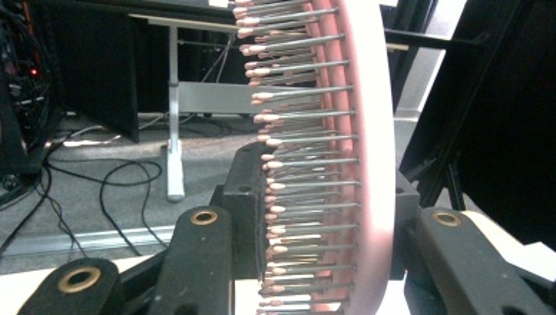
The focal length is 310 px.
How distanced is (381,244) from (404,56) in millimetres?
2446

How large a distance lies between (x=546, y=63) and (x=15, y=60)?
2032 mm

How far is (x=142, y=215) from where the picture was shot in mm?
1235

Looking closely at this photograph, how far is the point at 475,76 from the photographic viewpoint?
1175 millimetres

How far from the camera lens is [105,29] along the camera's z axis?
1271 mm

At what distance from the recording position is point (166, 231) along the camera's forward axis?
1192mm

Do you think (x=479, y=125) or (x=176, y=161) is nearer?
(x=479, y=125)

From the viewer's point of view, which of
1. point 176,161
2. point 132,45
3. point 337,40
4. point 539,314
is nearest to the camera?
point 539,314

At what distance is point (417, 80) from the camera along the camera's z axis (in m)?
2.476

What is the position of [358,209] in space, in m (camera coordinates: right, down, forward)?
(0.019, 0.012, 0.074)

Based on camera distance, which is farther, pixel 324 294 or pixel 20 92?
pixel 20 92

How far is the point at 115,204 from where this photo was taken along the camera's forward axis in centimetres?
125.9

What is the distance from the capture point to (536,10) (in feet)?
3.545

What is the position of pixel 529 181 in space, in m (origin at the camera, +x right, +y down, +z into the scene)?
(0.916, 0.086, 1.124)

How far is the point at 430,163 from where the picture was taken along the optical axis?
4.510ft

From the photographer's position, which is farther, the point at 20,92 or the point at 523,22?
the point at 20,92

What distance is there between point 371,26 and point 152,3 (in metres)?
0.850

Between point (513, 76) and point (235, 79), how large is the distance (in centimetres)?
126.0

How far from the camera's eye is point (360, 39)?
0.232 ft

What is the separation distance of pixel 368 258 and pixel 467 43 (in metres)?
1.311

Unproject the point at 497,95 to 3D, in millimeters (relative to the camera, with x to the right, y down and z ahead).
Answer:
(871, -247, 1225)

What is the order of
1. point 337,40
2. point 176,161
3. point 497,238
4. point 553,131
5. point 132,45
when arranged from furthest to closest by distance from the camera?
point 176,161 → point 132,45 → point 553,131 → point 497,238 → point 337,40

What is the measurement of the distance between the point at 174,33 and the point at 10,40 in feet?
2.273
